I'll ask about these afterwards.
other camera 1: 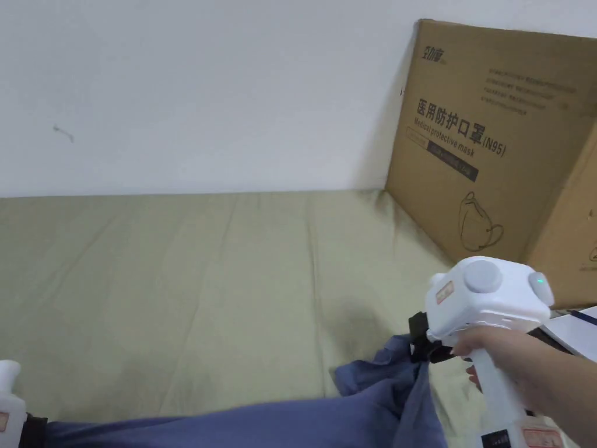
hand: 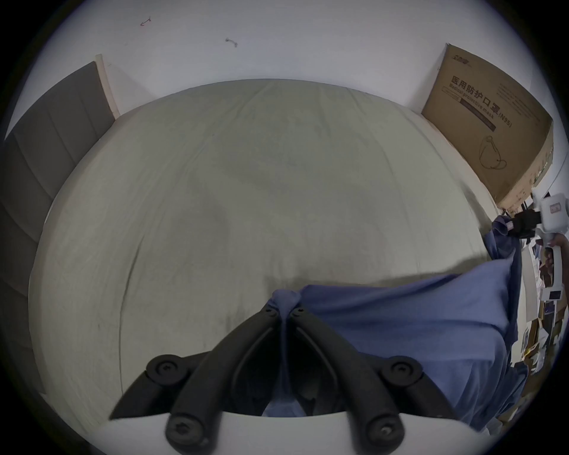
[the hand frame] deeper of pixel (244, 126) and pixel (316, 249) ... pixel (244, 126)
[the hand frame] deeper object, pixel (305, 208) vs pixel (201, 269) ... pixel (305, 208)
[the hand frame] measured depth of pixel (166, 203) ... 15.3 centimetres
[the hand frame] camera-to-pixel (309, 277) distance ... 12.6 centimetres
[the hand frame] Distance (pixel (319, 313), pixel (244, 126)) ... 27.4 centimetres
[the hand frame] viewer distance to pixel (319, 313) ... 11.4 centimetres
